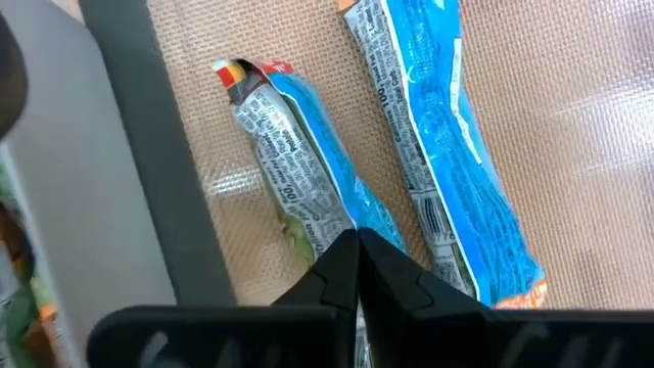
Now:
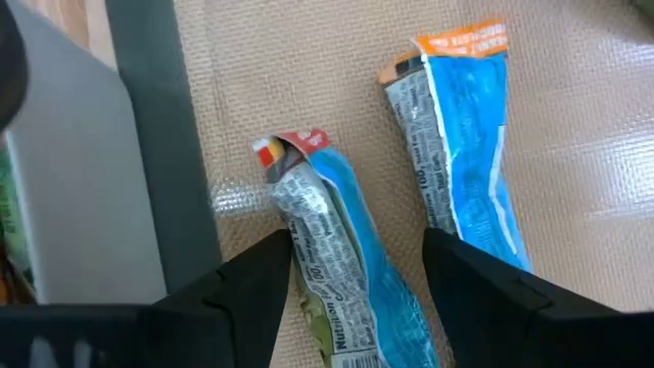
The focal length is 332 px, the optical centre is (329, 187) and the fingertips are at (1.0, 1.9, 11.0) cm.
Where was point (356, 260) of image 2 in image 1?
[325, 174]
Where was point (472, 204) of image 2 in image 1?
[431, 115]
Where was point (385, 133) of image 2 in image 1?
[349, 62]
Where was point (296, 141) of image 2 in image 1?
[257, 63]
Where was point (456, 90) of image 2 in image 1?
[407, 3]
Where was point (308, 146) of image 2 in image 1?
[268, 68]
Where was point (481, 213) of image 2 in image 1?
[441, 123]
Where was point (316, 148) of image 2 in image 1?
[278, 72]
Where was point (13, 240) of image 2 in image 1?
out of view
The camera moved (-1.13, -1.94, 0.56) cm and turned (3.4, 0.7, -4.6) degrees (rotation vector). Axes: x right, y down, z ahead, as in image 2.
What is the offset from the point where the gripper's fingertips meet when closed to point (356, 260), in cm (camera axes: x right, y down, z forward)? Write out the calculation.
In image 1: (325, 174)
Lens distortion: small
Corrected for the turn = (325, 174) rotated by (-3.4, -0.7, 4.6) degrees = (321, 193)
Shift in y = 193 - 260 = -67 px
Pixels from centre = 193 - 187 = 6 px
Depth = (focal length × move down - pixels from centre × move ahead) / shift = (332 × (-1.94) - 6 × 0.56) / (-67) = (-644.08 - 3.36) / (-67) = -647.44 / (-67) = 9.7 cm
Right of the camera = (x - centre x) × depth / focal length = (356 - 329) × 9.7 / 332 = 0.8 cm
Down from the camera = (y - centre y) × depth / focal length = (260 - 187) × 9.7 / 332 = 2.1 cm
From the fingertips = (right, down, depth) - fingertips = (0.8, 2.1, 9.7) - (1.0, 1.9, 11.0) = (-0.2, 0.2, -1.3) cm
Between the fingers? yes
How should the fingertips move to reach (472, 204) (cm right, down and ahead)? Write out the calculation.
In image 1: (431, 115)
Lens distortion: small
Corrected for the turn = (431, 115) rotated by (-3.4, -0.7, 4.6) degrees = (430, 144)
Shift in y = 144 - 204 = -60 px
Pixels from centre = 144 - 187 = -43 px
Depth = (focal length × move down - pixels from centre × move ahead) / shift = (332 × (-1.94) - (-43) × 0.56) / (-60) = (-644.08 - (-24.08)) / (-60) = -620 / (-60) = 10.3 cm
Right of the camera = (x - centre x) × depth / focal length = (472 - 329) × 10.3 / 332 = 4.4 cm
Down from the camera = (y - centre y) × depth / focal length = (204 - 187) × 10.3 / 332 = 0.5 cm
From the fingertips = (right, down, depth) - fingertips = (4.4, 0.5, 10.3) - (1.0, 1.9, 11.0) = (3.4, -1.4, -0.7) cm
Between the fingers? maybe
